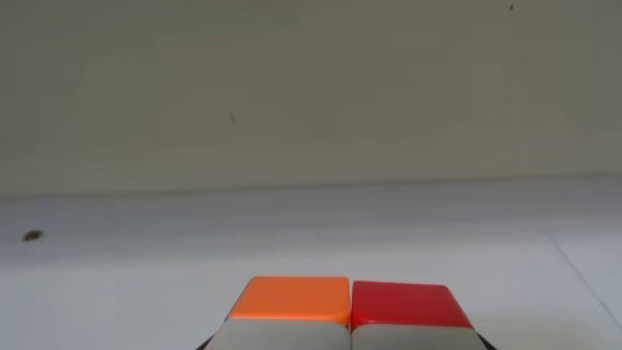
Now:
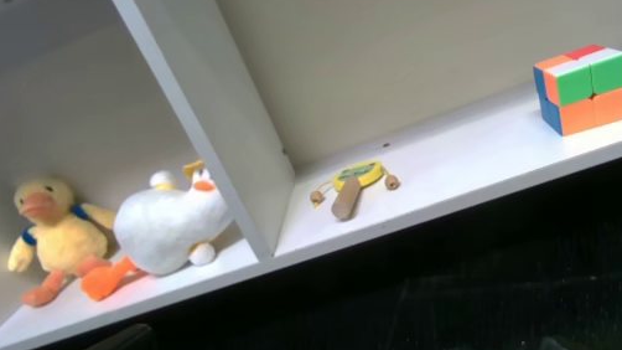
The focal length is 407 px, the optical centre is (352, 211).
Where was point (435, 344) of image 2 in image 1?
out of view
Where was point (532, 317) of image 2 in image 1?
out of view
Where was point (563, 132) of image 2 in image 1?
out of view
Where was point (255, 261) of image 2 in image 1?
out of view
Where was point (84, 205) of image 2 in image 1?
out of view
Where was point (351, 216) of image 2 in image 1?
out of view
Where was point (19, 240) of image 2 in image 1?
out of view
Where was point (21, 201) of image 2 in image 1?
out of view
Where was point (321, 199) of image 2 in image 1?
out of view
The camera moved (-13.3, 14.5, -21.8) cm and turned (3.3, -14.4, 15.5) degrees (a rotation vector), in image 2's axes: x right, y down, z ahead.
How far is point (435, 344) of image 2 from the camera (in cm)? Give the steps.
Same point in image 1: out of view, so can't triangulate
Estimated depth ≈ 30.4 cm
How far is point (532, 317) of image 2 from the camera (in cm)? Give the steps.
Same point in image 1: out of view, so can't triangulate
Estimated depth ≈ 29.4 cm
